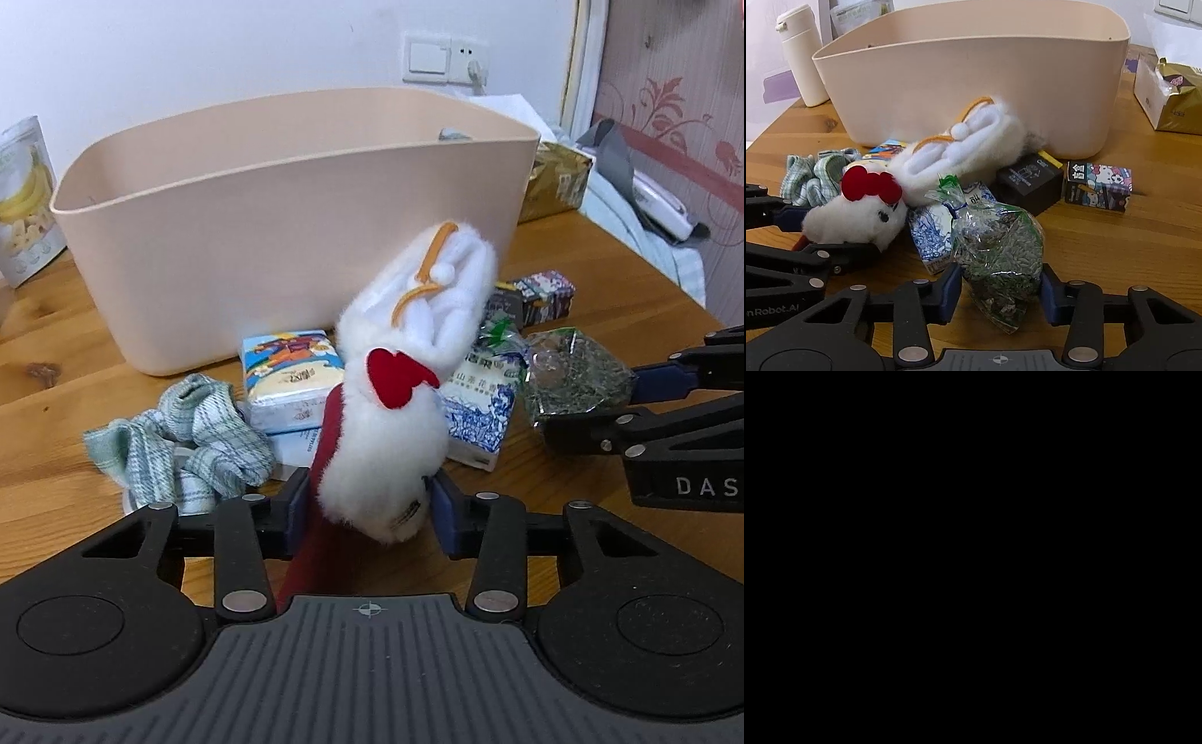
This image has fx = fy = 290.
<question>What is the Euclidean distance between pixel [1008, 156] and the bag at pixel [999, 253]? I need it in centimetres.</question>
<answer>8.3 cm</answer>
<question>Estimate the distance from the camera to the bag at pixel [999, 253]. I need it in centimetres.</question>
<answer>12.5 cm</answer>
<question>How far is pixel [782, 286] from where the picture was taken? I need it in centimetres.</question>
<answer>9.7 cm</answer>
